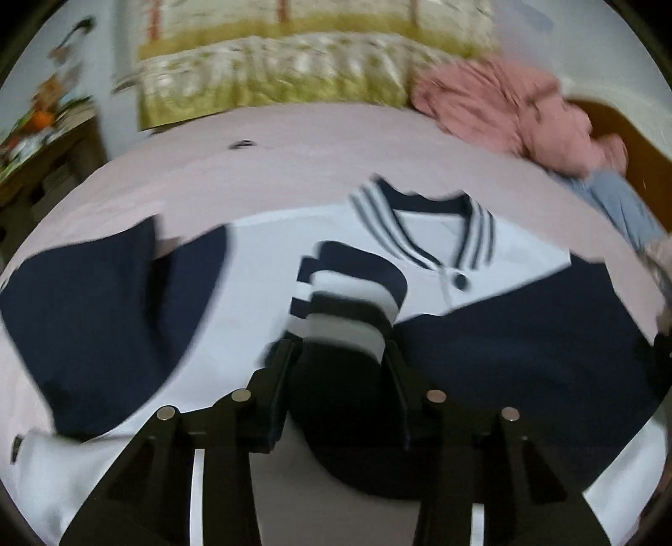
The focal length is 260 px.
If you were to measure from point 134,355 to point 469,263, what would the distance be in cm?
31.2

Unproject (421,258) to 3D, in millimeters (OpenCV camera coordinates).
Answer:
(84, -21, 241)

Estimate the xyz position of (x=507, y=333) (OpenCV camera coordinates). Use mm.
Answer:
(143, 44, 175)

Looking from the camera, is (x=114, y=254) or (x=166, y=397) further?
(x=114, y=254)

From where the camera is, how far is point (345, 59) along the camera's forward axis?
0.721 metres

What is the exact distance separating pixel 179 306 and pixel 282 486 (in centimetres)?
15.7

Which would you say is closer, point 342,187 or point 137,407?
point 137,407

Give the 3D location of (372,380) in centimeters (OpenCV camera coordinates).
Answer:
(1.5, 3.9, 9.5)

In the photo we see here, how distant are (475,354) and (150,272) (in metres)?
0.275

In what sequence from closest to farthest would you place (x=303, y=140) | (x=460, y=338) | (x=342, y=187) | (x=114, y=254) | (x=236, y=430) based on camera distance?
(x=236, y=430) < (x=460, y=338) < (x=114, y=254) < (x=342, y=187) < (x=303, y=140)

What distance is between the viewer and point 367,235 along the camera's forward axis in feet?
0.853

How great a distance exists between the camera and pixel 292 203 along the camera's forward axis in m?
0.300

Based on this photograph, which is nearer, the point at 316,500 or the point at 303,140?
the point at 316,500

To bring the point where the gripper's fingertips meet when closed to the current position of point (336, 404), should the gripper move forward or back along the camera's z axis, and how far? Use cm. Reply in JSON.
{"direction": "back", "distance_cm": 3.7}

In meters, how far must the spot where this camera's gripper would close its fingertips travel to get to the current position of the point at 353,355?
0.033

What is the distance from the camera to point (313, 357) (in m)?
0.101

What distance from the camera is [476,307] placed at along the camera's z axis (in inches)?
7.80

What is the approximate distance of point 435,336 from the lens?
0.177 metres

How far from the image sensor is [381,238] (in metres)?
0.258

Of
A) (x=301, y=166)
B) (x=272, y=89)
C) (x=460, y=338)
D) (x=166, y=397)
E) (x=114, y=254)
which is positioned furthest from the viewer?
(x=272, y=89)

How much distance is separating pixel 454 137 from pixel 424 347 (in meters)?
0.712

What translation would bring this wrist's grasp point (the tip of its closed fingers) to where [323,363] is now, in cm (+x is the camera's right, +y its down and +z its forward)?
(-0.4, -0.2, -3.2)

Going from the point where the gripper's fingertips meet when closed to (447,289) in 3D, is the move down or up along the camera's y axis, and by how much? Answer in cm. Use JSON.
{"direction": "up", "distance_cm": 2.6}

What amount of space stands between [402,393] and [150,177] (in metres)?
0.563

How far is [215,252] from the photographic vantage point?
0.229 m

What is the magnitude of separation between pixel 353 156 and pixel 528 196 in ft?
1.159

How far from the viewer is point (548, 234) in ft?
0.949
